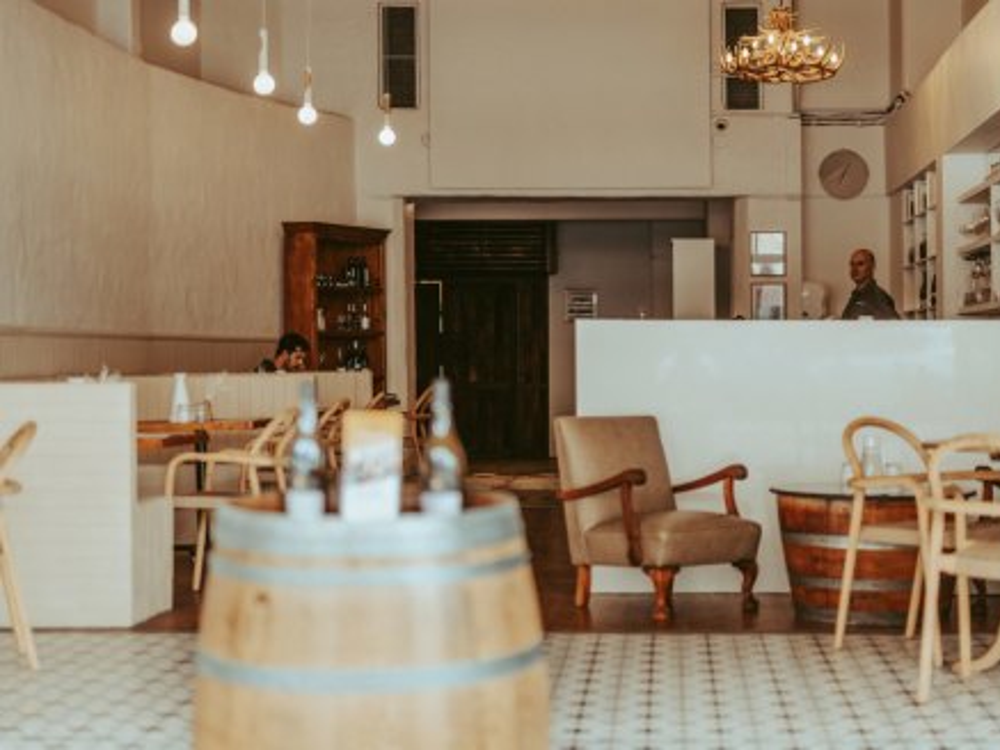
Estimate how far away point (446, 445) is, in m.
2.951
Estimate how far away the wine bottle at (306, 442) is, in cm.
297.4
